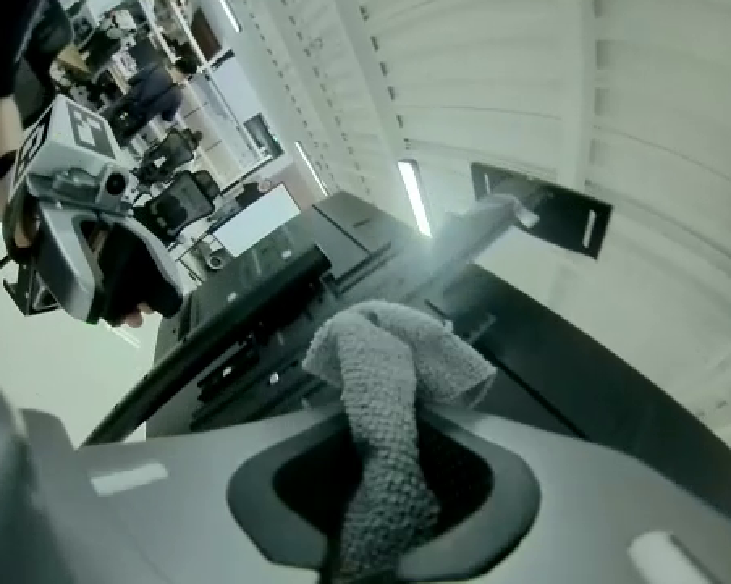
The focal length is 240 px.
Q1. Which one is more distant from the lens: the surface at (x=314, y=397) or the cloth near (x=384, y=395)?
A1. surface at (x=314, y=397)

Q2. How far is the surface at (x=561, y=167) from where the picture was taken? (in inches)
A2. 37.3

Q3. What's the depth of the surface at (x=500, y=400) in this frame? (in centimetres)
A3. 24.0

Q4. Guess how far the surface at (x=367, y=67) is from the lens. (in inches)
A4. 63.9

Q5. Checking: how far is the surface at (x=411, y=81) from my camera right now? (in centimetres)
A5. 153.6

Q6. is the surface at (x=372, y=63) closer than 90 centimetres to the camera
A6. No.

